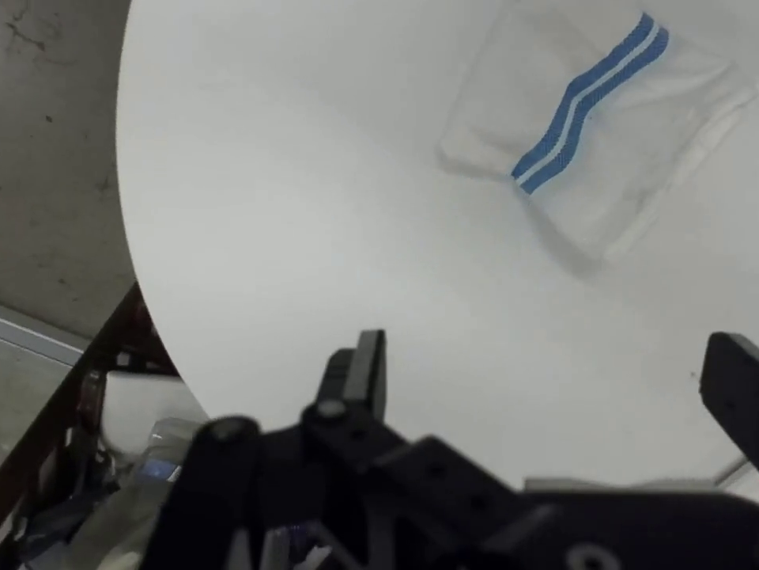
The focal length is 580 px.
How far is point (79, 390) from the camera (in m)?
0.764
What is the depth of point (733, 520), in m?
0.091
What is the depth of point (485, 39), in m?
0.376
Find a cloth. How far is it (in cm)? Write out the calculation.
Pixel: (638, 134)
Edges: (485, 42), (679, 180)
Apparent size = √((679 - 485)² + (180 - 42)²) = 238 px
Actual size ≈ 15.6 cm
Distance from the camera = focal length × actual size / apparent size = 580 × 15.6 / 238 = 38.0 cm
